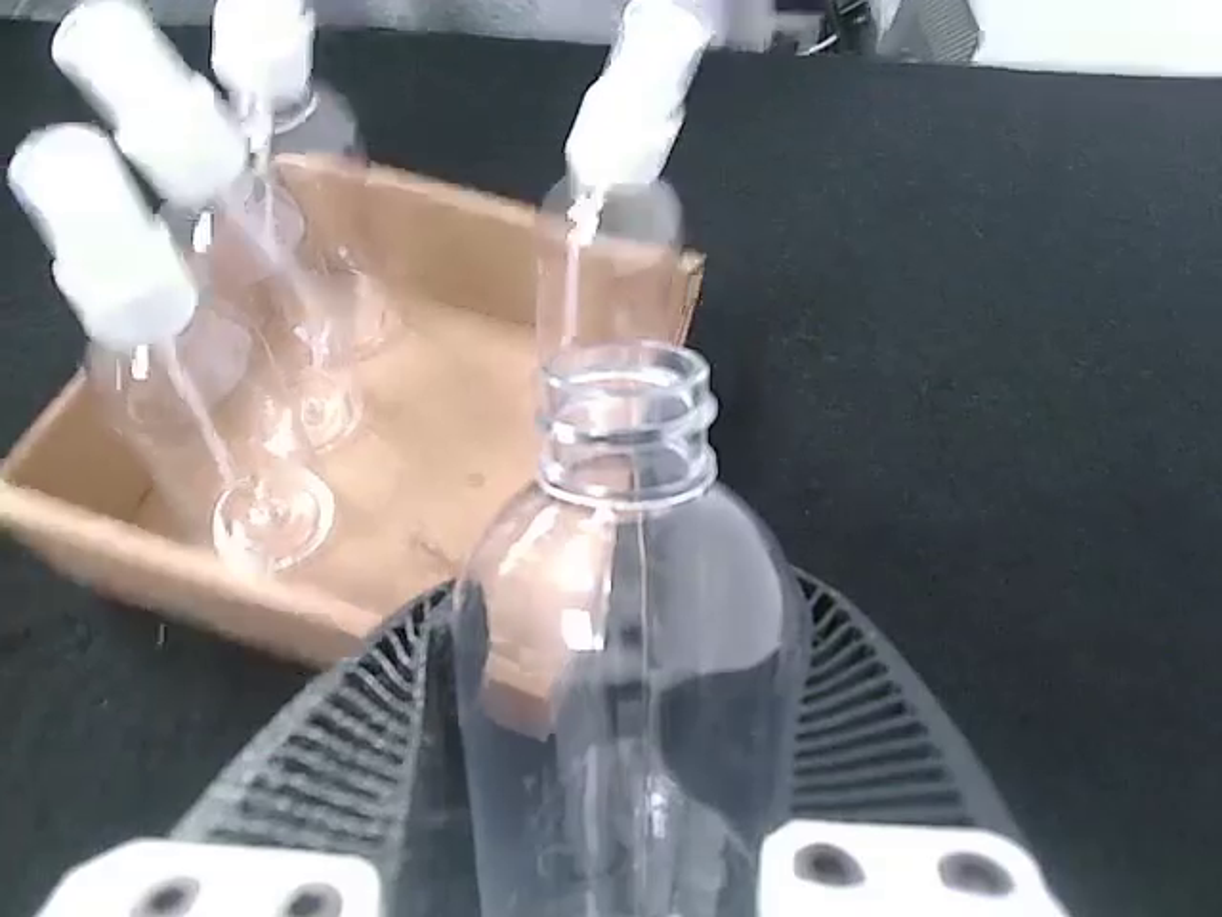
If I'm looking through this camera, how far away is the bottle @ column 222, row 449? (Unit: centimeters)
22.5 cm

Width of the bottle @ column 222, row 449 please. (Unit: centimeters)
3.6 cm

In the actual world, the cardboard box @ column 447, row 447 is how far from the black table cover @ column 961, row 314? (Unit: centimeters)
18.9 cm

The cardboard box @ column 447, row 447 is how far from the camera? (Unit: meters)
0.284 m

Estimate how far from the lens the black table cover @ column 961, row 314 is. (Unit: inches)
12.4 in

